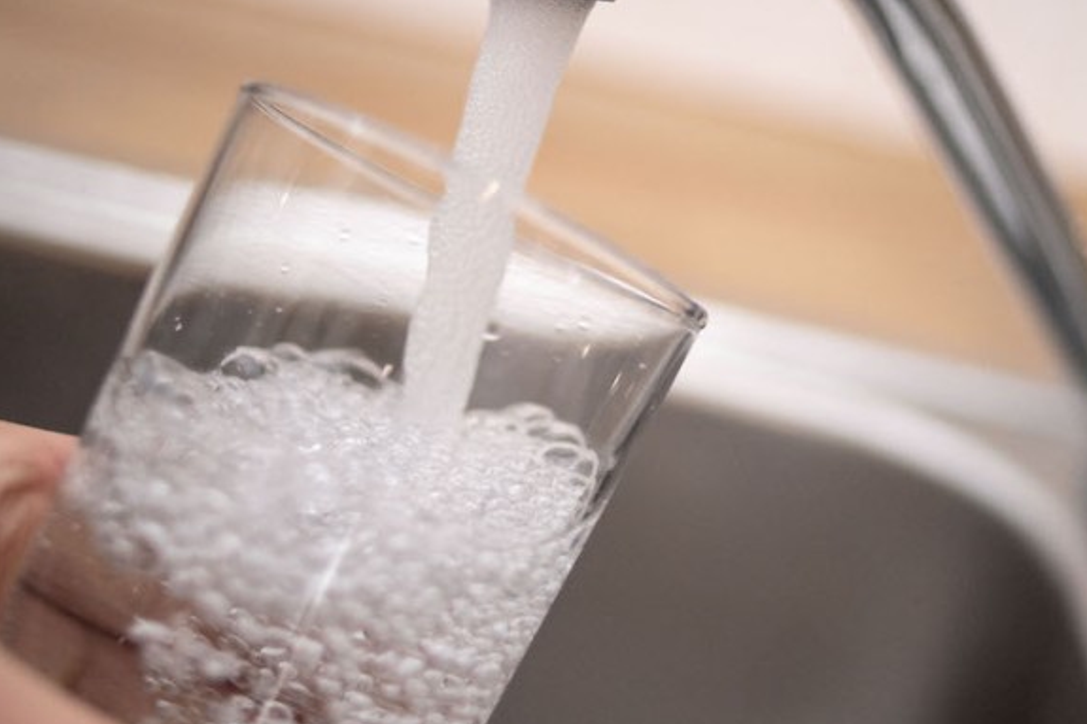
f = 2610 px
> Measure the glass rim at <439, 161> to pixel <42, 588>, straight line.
roughly 9.1 cm
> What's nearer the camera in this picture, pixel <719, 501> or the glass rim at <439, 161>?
the glass rim at <439, 161>
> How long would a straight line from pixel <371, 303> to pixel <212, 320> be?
roughly 2.5 cm
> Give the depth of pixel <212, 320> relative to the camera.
roughly 40.9 cm
